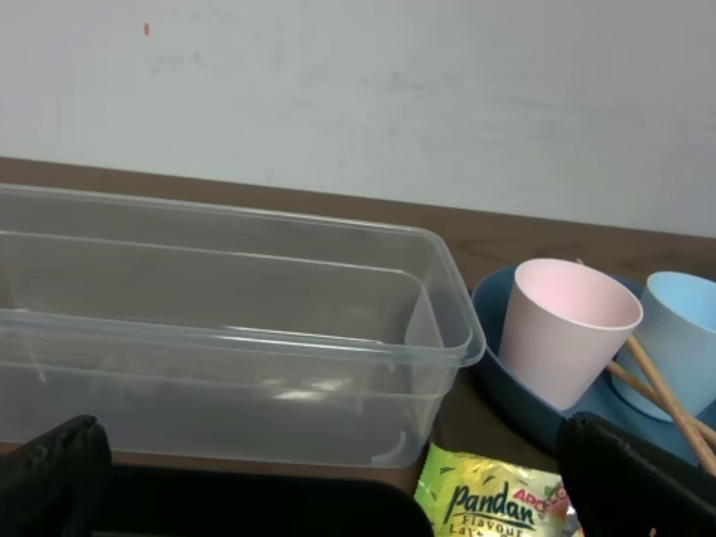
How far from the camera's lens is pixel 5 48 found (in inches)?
20.20

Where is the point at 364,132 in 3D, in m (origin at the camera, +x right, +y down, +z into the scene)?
(0.007, -0.161, 0.575)

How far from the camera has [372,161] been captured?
593 mm

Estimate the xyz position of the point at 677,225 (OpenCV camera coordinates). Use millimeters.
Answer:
(416, -55, 651)

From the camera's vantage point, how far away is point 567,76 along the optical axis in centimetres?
55.3

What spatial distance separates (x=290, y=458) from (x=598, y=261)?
1.425 ft

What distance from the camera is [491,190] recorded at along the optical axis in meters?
0.617

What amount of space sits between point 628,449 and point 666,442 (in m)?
0.309

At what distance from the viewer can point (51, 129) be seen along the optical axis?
55.9cm

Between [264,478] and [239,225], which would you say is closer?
[264,478]

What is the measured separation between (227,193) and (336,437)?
391 millimetres

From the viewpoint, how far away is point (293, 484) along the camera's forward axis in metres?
0.216

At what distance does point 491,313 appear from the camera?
14.93 inches

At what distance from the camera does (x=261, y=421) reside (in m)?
0.251

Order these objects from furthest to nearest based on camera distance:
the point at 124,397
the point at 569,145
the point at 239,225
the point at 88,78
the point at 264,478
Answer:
the point at 569,145 → the point at 88,78 → the point at 239,225 → the point at 124,397 → the point at 264,478

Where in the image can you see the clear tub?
(149, 315)

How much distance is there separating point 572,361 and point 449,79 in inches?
14.53

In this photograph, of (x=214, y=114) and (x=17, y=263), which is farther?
(x=214, y=114)
